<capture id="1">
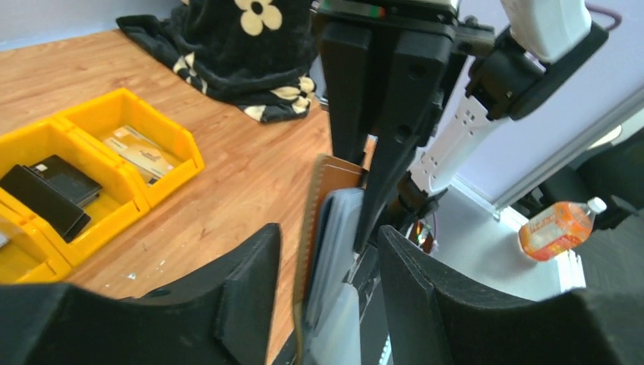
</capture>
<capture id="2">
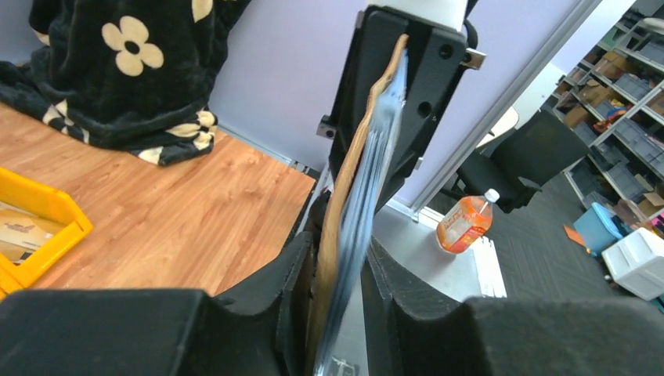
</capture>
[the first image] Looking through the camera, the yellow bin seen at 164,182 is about 19.8in away.
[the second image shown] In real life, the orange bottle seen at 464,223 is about 8.2in long.
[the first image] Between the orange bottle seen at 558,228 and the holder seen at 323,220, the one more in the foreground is the holder.
